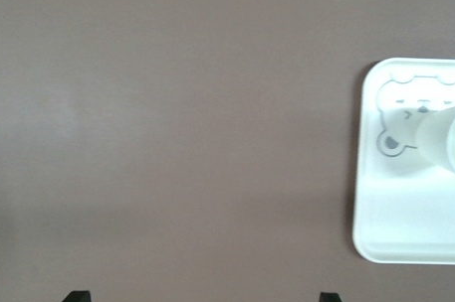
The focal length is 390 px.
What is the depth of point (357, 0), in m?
0.401
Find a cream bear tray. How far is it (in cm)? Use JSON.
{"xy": [421, 213], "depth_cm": 42.5}
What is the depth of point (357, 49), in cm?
40.7
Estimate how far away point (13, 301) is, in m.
0.445
